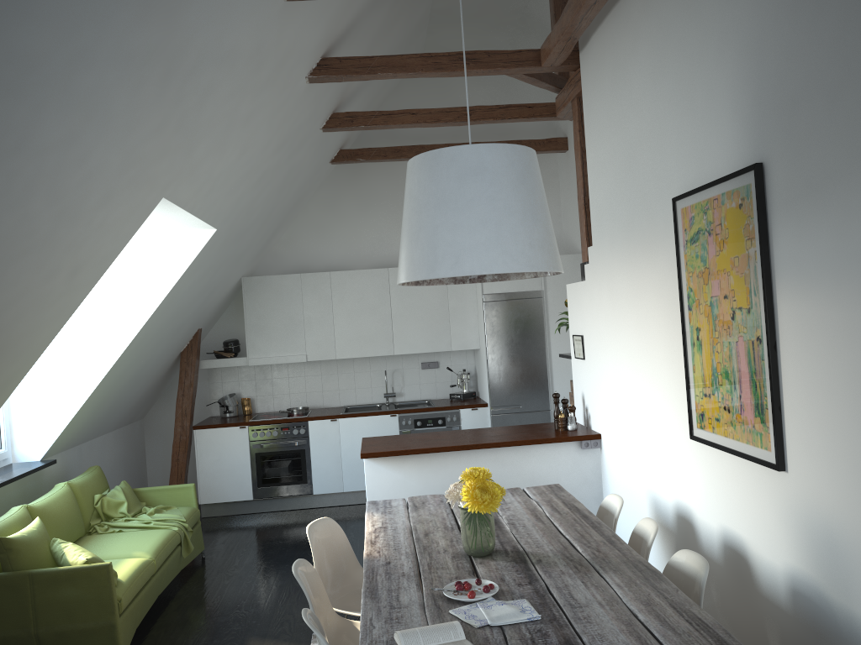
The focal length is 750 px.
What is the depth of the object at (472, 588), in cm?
272.4
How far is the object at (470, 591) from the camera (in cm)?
271.3
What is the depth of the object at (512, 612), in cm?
252.5
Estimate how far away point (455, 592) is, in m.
2.69
